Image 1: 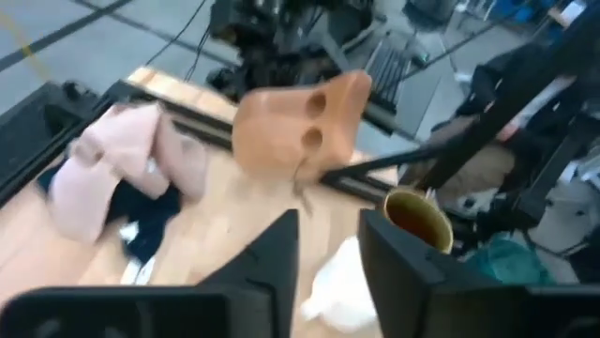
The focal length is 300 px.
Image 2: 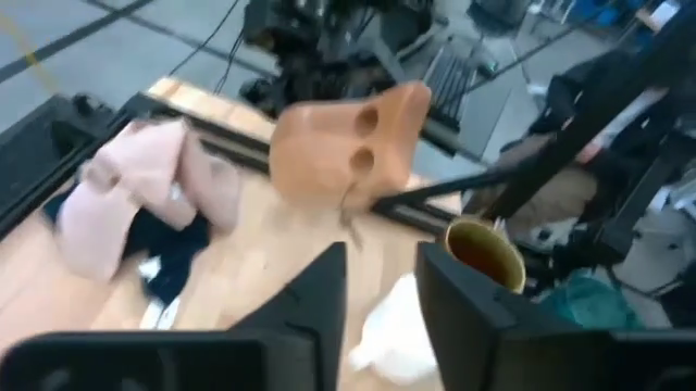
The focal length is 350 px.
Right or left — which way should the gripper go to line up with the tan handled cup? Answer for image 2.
Right
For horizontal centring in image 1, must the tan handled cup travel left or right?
Left
